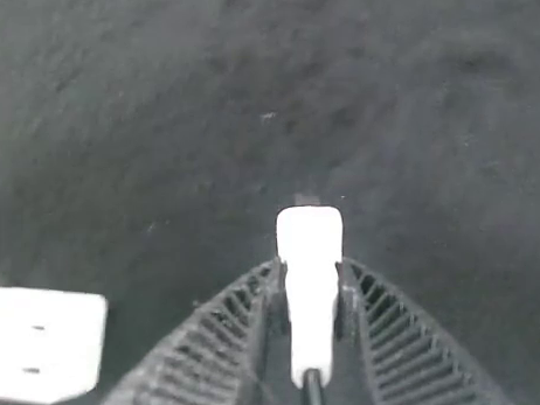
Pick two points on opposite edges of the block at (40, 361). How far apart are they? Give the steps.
Physical size ≈ 3.6 cm
Endpoints: (40, 290), (40, 404)
Size in pixels = 404 - 290 = 114 px
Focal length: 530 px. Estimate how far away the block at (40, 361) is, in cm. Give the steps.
Distance = focal length * physical size / size in pixels = 530 * 3.6 / 114 = 16.7 cm
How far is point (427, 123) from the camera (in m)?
0.174
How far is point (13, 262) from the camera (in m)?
0.177
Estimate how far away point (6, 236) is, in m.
0.178
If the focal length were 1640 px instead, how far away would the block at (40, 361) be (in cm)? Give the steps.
Distance = focal length * physical size / size in pixels = 1640 * 3.6 / 114 = 51.8 cm
